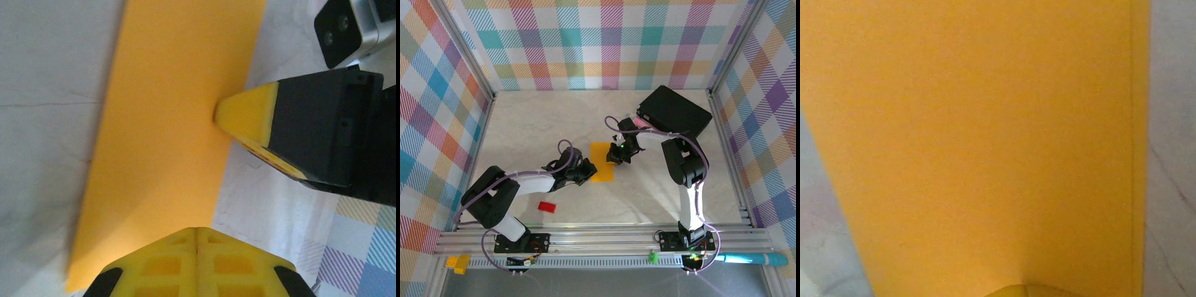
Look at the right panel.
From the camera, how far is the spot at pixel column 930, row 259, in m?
0.109 meters from the camera.

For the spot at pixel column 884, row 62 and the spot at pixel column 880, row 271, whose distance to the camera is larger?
It would be the spot at pixel column 880, row 271.

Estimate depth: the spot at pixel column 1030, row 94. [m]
0.068 meters, roughly.

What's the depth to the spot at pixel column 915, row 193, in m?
Approximately 0.102 meters.

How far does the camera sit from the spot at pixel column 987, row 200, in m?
Roughly 0.086 meters from the viewpoint.

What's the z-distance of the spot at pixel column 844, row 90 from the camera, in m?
About 0.100 meters.

